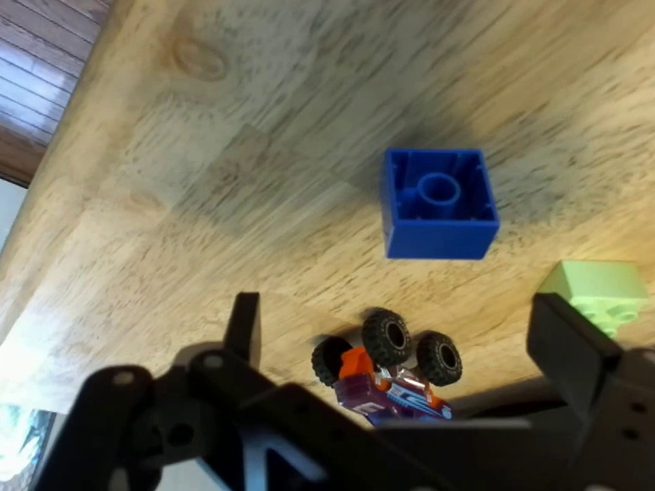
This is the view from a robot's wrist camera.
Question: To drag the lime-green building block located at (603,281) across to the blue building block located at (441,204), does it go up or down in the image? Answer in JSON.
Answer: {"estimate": "up"}

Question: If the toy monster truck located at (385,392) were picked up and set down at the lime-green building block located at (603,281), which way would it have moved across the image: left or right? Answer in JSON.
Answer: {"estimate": "right"}

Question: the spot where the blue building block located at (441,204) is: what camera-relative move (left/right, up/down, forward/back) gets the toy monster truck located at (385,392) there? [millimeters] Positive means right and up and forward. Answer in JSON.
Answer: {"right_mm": 1, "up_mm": 85, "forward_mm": -98}

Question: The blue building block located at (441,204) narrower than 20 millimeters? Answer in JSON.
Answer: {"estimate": false}

